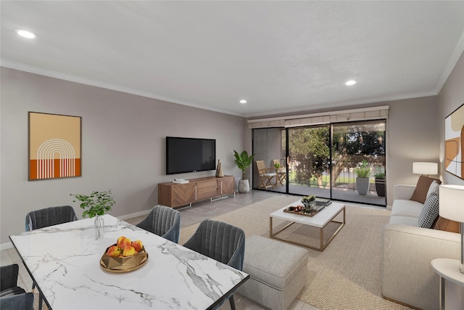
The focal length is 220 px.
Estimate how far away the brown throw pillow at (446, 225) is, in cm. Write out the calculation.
Endpoints: (435, 223), (459, 228)
Physical size ≈ 22.0 cm
Apparent size = √((459 − 435)² + (228 − 223)²) = 25 px
Depth = focal length × physical size / apparent size = 220 × 22.0 / 25 = 193.6 cm
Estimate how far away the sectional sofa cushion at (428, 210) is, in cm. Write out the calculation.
Endpoints: (436, 192), (424, 228)
Physical size ≈ 37.8 cm
Apparent size = √((436 − 424)² + (228 − 192)²) = 38 px
Depth = focal length × physical size / apparent size = 220 × 37.8 / 38 = 218.8 cm
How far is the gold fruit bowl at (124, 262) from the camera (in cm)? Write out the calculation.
Endpoints: (99, 259), (147, 259)
Physical size ≈ 26.5 cm
Apparent size = 147 − 99 = 48 px
Depth = focal length × physical size / apparent size = 220 × 26.5 / 48 = 121.5 cm
